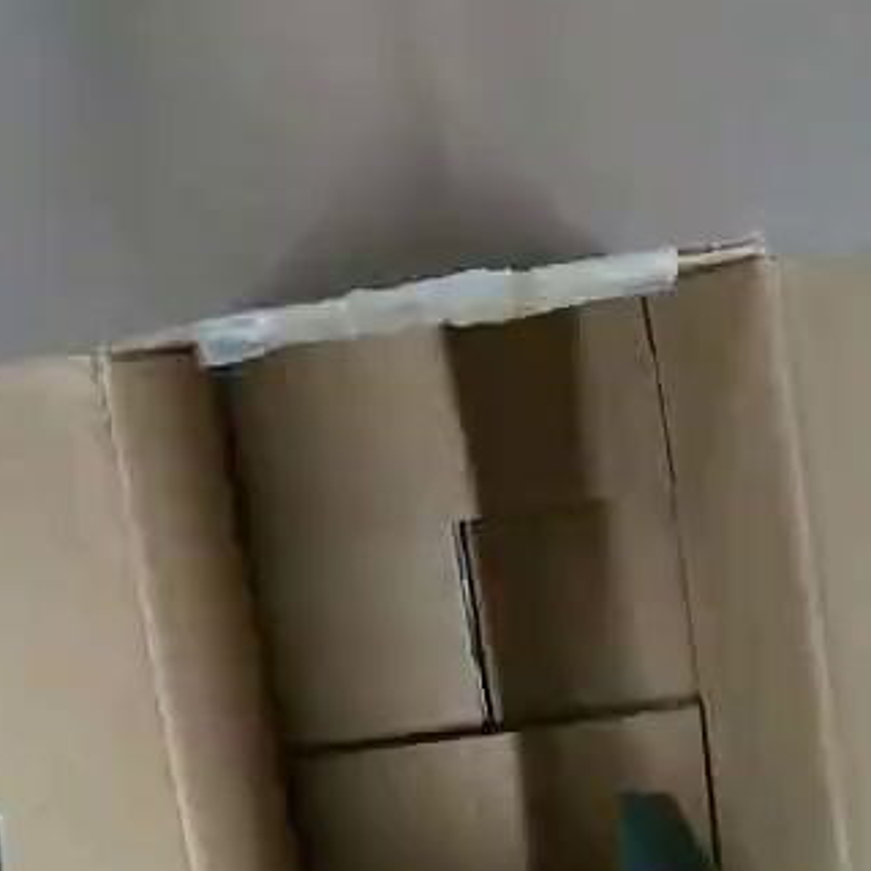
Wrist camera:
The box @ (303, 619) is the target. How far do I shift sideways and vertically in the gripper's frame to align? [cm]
3.3 cm left, then 9.5 cm down.

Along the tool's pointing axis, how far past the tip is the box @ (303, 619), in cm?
40.7 cm.

